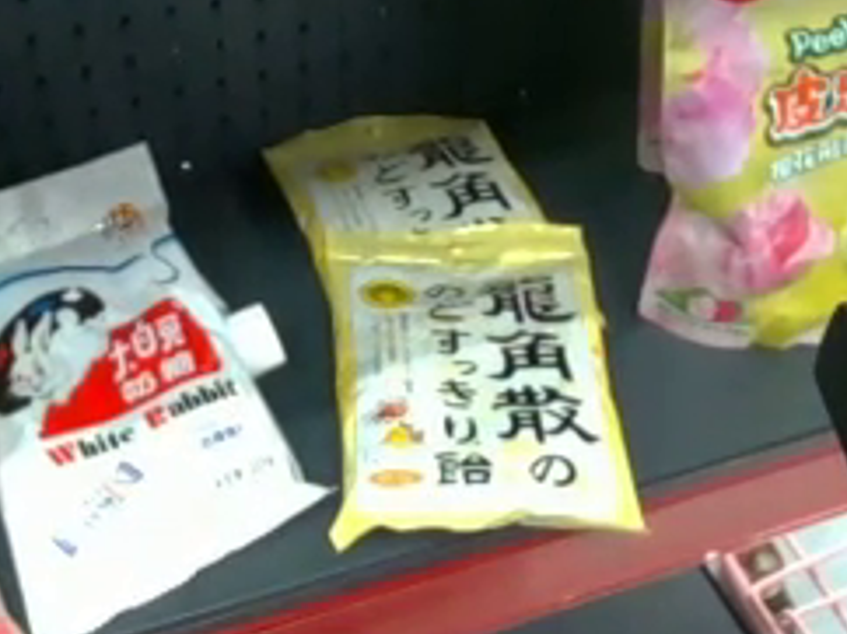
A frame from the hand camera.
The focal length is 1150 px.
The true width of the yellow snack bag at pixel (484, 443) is 12 cm.
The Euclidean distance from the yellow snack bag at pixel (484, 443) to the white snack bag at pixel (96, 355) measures 17 cm.
